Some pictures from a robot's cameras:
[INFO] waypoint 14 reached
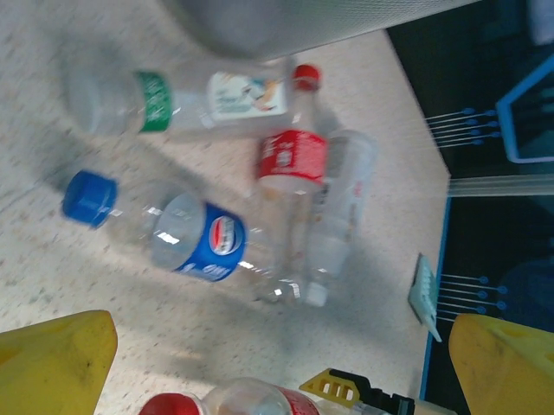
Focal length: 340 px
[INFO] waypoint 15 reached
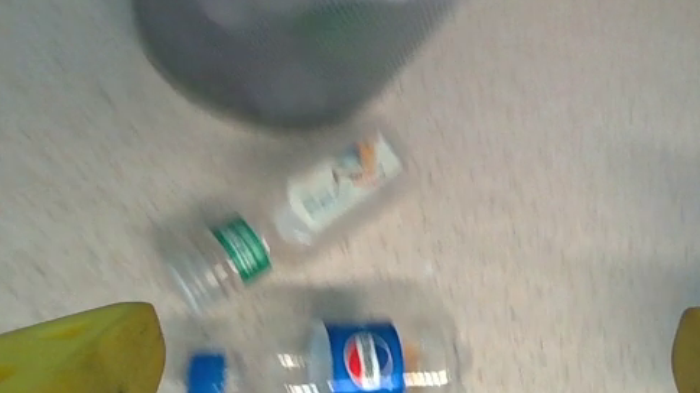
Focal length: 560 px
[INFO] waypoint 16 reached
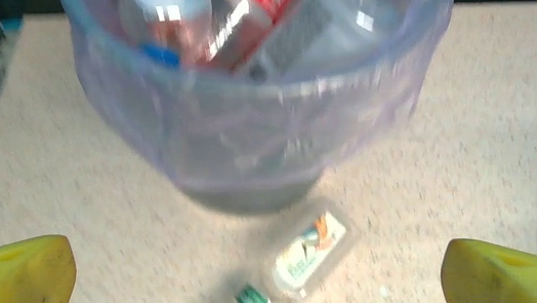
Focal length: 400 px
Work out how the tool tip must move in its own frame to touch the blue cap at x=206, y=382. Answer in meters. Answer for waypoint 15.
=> left: 0.108, down: 0.176 and forward: 0.129
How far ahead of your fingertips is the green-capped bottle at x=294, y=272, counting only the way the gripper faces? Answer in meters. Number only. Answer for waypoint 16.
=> 0.192
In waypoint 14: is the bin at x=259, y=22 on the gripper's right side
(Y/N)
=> N
